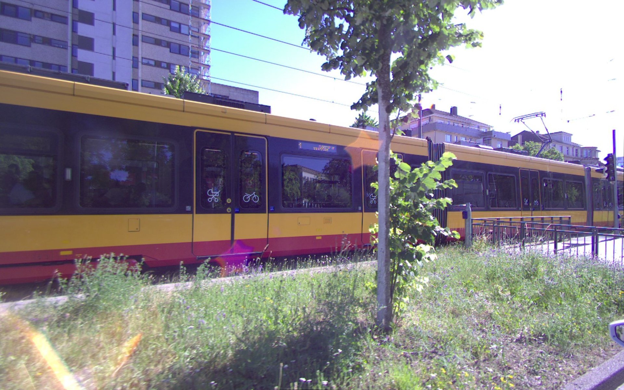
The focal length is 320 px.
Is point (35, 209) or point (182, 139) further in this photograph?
point (182, 139)

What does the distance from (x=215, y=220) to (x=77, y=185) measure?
2294mm

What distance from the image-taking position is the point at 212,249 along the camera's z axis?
623 centimetres

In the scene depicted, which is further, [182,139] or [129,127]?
[182,139]

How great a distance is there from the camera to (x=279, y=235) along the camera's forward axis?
697cm

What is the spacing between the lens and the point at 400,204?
3484mm

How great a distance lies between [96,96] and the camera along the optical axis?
5.35 meters

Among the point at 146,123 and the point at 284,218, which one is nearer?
the point at 146,123

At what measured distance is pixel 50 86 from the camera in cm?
504

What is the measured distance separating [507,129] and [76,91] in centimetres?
7279

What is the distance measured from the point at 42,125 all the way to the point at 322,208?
17.3 feet

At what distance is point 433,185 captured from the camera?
330 centimetres

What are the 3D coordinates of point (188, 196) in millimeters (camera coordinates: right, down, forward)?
(-2363, -14, 5977)

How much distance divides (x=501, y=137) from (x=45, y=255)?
2839 inches

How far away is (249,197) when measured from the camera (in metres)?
6.97

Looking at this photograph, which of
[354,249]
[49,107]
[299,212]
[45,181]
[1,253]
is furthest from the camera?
[354,249]

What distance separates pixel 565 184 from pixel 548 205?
2.59 metres

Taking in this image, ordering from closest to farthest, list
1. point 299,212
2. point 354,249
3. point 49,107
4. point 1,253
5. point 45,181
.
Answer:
point 1,253 → point 49,107 → point 45,181 → point 299,212 → point 354,249

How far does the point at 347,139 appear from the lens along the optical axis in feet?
26.3

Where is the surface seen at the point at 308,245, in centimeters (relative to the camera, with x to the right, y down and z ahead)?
(-13, 108, 739)

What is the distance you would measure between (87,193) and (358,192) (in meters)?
5.64

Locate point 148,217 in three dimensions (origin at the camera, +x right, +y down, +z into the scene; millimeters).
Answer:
(-2931, 341, 5666)

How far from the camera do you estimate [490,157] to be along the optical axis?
11.4 meters
